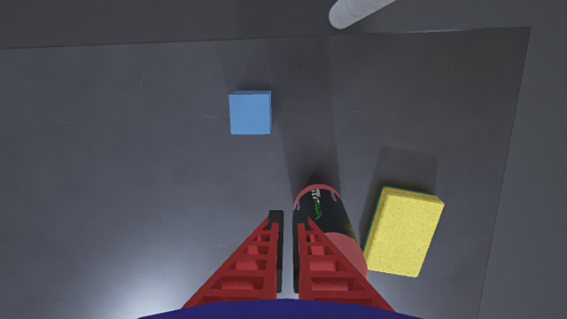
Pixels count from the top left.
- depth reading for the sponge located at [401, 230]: 38.6 centimetres
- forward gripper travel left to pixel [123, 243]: 25.6 centimetres
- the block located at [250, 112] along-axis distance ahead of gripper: 22.0 centimetres
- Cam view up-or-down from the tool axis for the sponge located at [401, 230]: down
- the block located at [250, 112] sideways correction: left 4.0 centimetres
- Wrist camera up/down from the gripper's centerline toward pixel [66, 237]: down
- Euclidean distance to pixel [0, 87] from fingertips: 42.4 centimetres
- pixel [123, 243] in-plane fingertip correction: left 22.3 centimetres, down 18.3 centimetres
